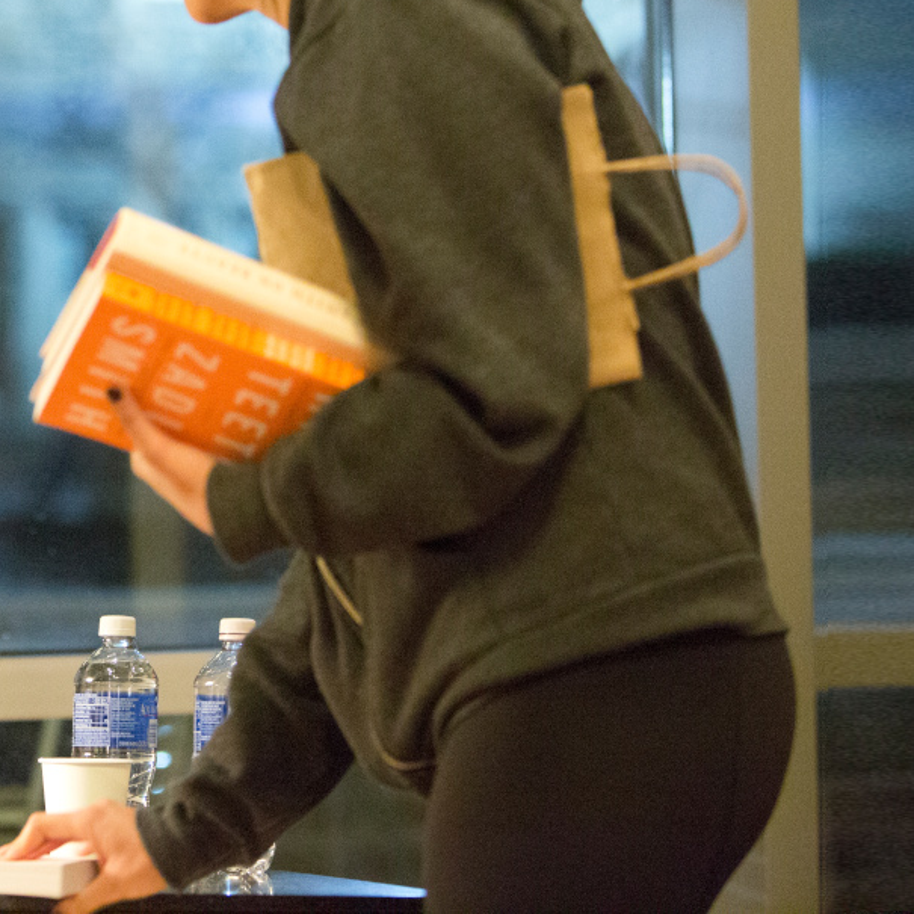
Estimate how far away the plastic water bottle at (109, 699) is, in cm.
408.7
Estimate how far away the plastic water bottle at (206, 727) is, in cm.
415.7
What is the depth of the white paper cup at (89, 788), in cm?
389.9
